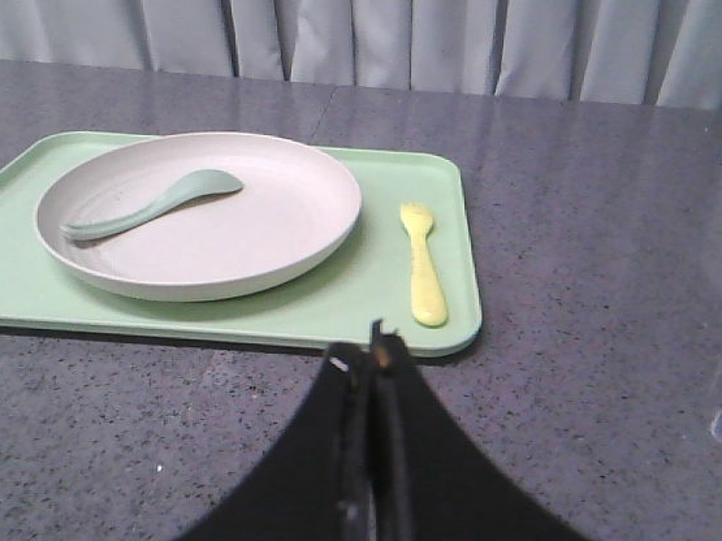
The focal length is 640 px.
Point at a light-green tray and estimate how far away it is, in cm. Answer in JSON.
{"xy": [1, 280], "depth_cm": 41.8}
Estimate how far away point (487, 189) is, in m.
0.565
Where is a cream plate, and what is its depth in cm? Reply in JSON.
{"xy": [250, 241], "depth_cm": 46.1}
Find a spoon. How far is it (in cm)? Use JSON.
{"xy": [204, 182], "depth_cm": 50.8}
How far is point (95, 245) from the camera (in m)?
0.449
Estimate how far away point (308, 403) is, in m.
0.090
